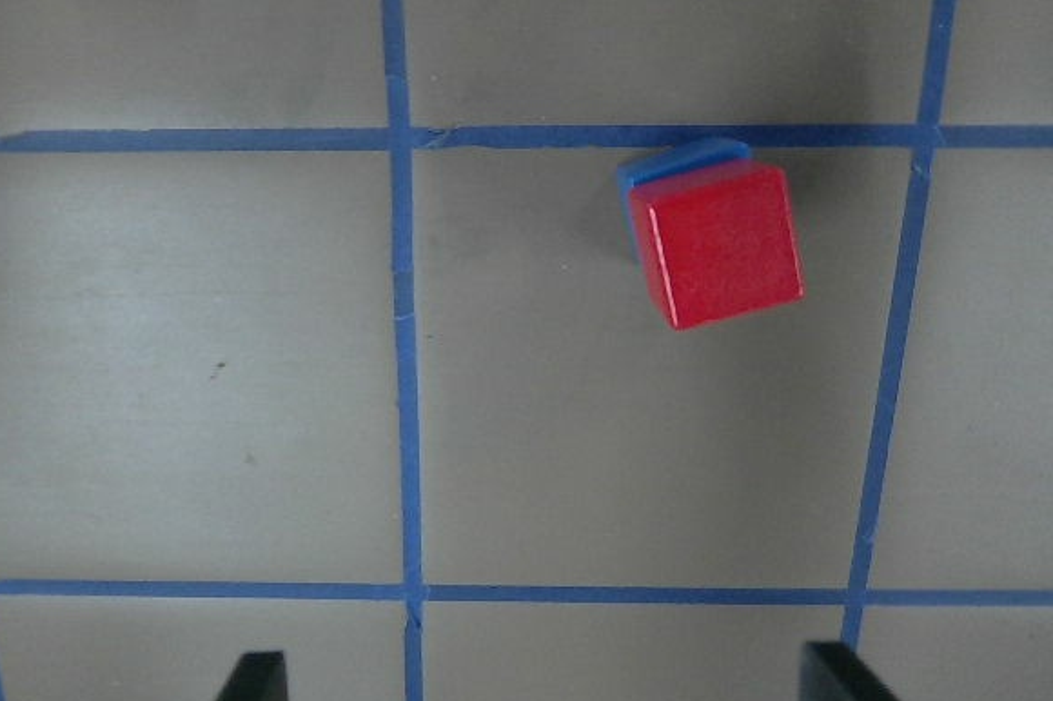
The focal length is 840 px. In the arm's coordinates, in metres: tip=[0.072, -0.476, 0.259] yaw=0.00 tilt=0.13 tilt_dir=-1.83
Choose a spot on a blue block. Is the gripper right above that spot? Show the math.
Blue block: at (712, 151)
Where the gripper would land: (517, 353)
Error right in the picture ≈ 0.080 m
Error up in the picture ≈ 0.095 m
Picture right, in the arm's axes = (cos(yaw), sin(yaw)) = (cos(0.00), sin(0.00)) = (1.000, 0.000)
Picture up, in the arm's axes = (-sin(yaw), cos(yaw)) = (0.000, 1.000)
Move = error right × picture right + error up × picture up = 0.080 × (1.000, 0.000) + 0.095 × (0.000, 1.000) = (0.080, 0.095) m
Goal = tip + move = (0.072, -0.476) + (0.080, 0.095) = (0.152, -0.381) m
Distance to move = √(0.080² + 0.095²) = 0.124 m
Lined up (within 0.02 m)? 0.124 ≥ 0.02, so no
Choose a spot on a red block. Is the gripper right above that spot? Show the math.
Red block: at (716, 233)
Where the gripper would land: (517, 353)
Error right in the picture ≈ 0.071 m
Error up in the picture ≈ 0.066 m
Picture right, in the arm's axes = (cos(yaw), sin(yaw)) = (cos(0.00), sin(0.00)) = (1.000, 0.000)
Picture up, in the arm's axes = (-sin(yaw), cos(yaw)) = (0.000, 1.000)
Move = error right × picture right + error up × picture up = 0.071 × (1.000, 0.000) + 0.066 × (0.000, 1.000) = (0.071, 0.066) m
Goal = tip + move = (0.072, -0.476) + (0.071, 0.066) = (0.143, -0.410) m
Distance to move = √(0.071² + 0.066²) = 0.097 m
Lined up (within 0.02 m)? 0.097 ≥ 0.02, so no
